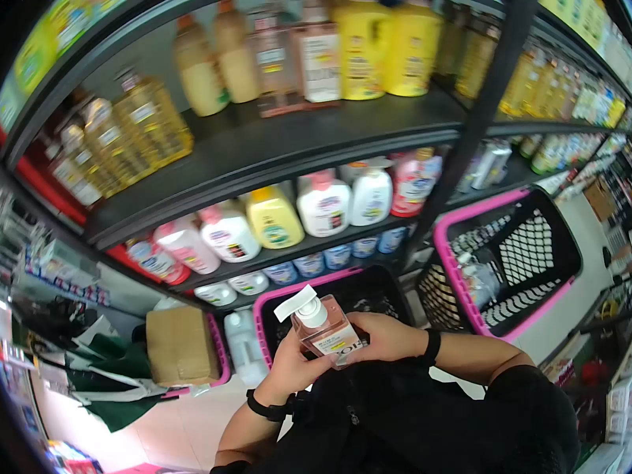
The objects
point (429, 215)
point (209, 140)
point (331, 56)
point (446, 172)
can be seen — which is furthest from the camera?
point (429, 215)

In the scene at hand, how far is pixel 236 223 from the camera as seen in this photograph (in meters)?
0.522

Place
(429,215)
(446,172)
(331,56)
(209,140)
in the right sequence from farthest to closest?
(429,215)
(446,172)
(209,140)
(331,56)

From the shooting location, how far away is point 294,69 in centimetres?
33.4

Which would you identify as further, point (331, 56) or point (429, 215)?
point (429, 215)

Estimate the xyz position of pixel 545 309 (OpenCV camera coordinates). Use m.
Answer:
(0.577, 0.193, 0.390)

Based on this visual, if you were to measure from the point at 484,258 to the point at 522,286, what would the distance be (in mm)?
227

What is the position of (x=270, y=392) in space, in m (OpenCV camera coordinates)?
(-0.078, 0.244, 0.322)

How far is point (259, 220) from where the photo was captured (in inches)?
20.98

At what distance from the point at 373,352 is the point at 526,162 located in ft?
3.524

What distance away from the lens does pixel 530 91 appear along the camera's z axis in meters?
0.329

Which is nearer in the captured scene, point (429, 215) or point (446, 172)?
point (446, 172)

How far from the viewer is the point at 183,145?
387 millimetres

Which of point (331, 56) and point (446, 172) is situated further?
point (446, 172)

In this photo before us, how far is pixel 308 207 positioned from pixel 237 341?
2.228 feet

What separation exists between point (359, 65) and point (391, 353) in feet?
1.592

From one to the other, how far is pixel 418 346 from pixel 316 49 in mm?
494

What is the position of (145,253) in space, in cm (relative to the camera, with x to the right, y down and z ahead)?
(-41.4, 4.0, 48.0)

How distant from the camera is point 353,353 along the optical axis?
355mm

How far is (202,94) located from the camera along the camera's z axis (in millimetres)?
384

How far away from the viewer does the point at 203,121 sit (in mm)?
466

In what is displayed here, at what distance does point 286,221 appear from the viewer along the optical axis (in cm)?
57.5

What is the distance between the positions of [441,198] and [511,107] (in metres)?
0.341
